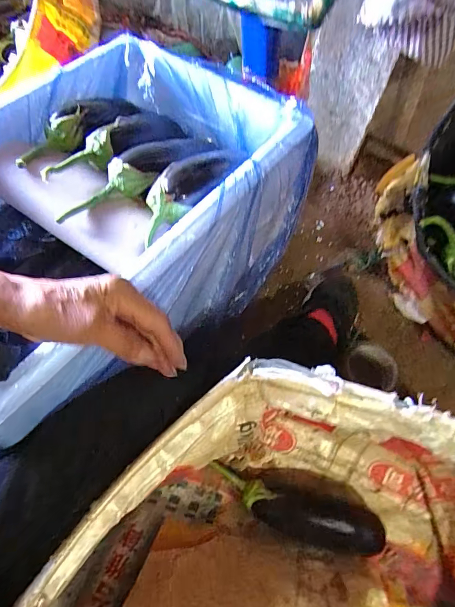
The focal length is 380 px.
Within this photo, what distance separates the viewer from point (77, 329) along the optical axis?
0.27m

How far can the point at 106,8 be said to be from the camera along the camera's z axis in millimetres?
1111

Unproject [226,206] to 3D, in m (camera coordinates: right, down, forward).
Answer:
(-0.003, -0.109, 0.434)

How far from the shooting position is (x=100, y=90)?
1.865 ft

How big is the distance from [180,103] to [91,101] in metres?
0.14

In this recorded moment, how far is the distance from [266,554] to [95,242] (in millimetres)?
455

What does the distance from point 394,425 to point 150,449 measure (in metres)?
0.22

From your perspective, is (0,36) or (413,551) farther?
(0,36)

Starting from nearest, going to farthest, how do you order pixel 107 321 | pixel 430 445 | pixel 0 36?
1. pixel 107 321
2. pixel 430 445
3. pixel 0 36

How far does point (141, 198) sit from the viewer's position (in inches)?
19.21

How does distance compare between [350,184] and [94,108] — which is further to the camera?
[350,184]

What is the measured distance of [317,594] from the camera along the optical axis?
483 mm

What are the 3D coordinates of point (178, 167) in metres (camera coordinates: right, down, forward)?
(-0.061, -0.164, 0.463)

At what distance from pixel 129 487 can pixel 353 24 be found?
848 millimetres

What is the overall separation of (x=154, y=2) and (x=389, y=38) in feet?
2.34

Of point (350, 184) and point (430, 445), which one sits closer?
point (430, 445)

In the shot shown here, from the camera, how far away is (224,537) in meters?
0.51

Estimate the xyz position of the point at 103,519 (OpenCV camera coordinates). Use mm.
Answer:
(-103, 179, 307)

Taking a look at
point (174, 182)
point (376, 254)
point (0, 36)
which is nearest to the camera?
point (174, 182)

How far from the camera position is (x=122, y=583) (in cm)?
45.2

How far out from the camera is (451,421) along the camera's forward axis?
0.34 meters

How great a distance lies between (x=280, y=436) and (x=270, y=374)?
0.25m

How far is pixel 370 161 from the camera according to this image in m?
0.93
